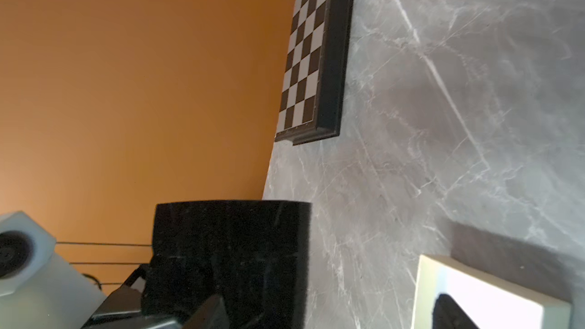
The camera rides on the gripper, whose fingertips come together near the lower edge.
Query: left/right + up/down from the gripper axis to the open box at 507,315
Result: right by 0.116 meters / down by 0.099 meters
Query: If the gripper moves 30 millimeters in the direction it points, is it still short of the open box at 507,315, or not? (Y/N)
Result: Y
